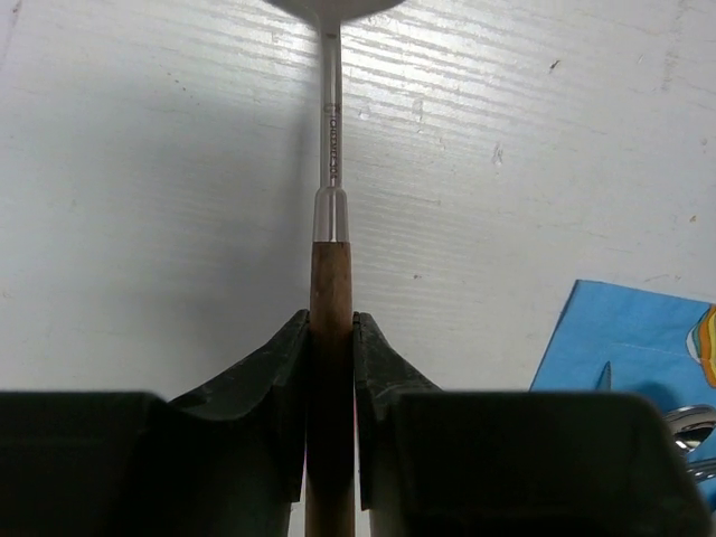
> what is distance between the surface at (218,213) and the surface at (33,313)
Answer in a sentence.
The distance of the surface at (218,213) from the surface at (33,313) is about 7.8 cm.
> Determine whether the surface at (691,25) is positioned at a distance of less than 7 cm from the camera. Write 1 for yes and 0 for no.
0
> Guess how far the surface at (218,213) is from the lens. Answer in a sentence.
The estimated depth of the surface at (218,213) from the camera is 15.1 cm.
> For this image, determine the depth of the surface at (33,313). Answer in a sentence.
Along the camera's viewing axis, the surface at (33,313) is 15.6 cm out.
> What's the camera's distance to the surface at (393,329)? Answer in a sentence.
From where the picture was taken, the surface at (393,329) is about 17.4 cm away.
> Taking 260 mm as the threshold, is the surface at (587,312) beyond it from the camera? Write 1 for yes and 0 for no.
0
